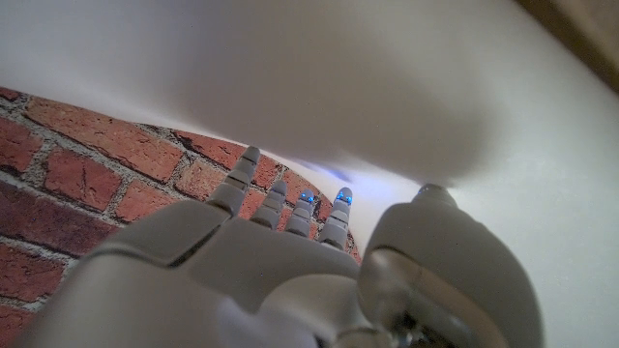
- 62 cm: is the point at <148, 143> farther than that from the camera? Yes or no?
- No
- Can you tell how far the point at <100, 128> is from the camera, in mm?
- ~314 mm
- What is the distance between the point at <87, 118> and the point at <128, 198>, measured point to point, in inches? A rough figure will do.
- ~5 in
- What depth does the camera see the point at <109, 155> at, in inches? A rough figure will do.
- ~13 in
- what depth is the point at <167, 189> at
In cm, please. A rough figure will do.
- ~35 cm
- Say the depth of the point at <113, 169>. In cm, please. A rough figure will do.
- ~32 cm
